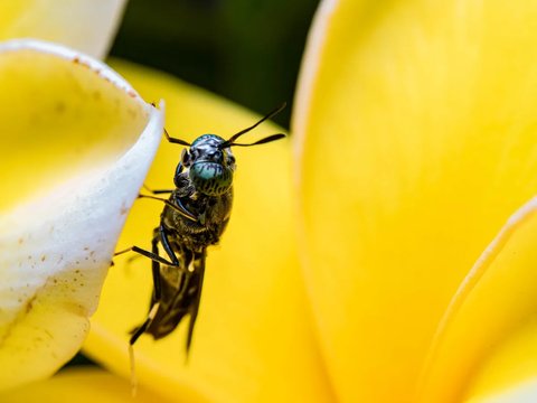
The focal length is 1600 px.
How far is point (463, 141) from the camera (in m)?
0.113
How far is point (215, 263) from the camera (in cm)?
12.0
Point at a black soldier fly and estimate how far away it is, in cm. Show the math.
Position in the image: (190, 230)
Edges: (130, 348), (284, 104)
Size in the image = √((284 - 130)² + (348 - 104)²) = 289 px
Physical size ≈ 2.0 cm
Depth = focal length · physical size / size in the image = 1600 · 2.0 / 289 = 11.1 cm
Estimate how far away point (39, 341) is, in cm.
9.9
